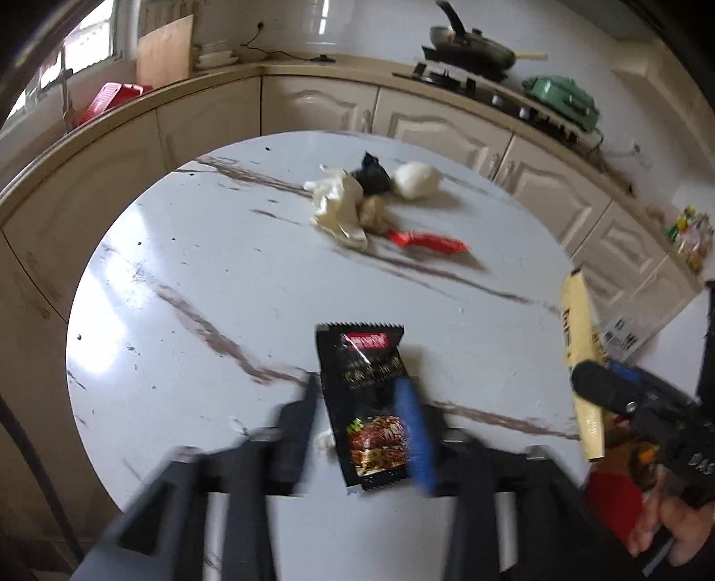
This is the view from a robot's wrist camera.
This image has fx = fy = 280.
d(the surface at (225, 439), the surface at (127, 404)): 7.4 cm
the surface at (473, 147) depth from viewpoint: 63.9 cm
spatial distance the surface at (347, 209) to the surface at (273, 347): 13.5 cm
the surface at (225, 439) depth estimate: 13.5 cm
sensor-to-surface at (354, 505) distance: 12.9 cm
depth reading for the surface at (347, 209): 23.6 cm
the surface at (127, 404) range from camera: 13.0 cm
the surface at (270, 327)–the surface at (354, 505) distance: 12.2 cm
